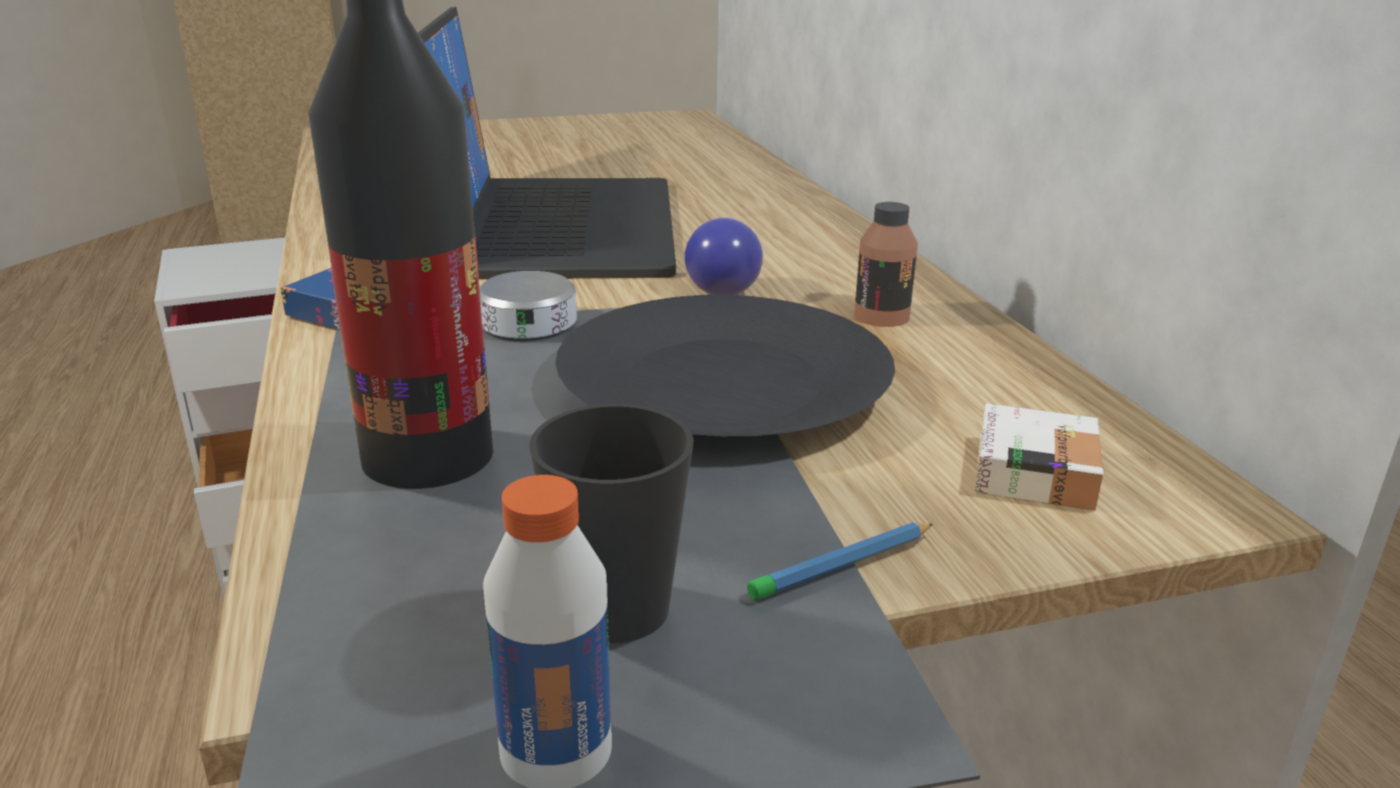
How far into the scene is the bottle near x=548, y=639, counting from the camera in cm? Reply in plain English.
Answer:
From the lens, the bottle near x=548, y=639 is about 42.7 centimetres away.
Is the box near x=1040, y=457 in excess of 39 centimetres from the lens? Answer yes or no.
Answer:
Yes
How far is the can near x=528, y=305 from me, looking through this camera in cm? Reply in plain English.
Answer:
From the viewpoint of this photo, the can near x=528, y=305 is 88.3 centimetres away.
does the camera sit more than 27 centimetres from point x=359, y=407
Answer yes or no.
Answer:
Yes
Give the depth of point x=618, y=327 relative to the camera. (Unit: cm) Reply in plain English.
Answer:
The estimated depth of point x=618, y=327 from the camera is 88.5 centimetres.
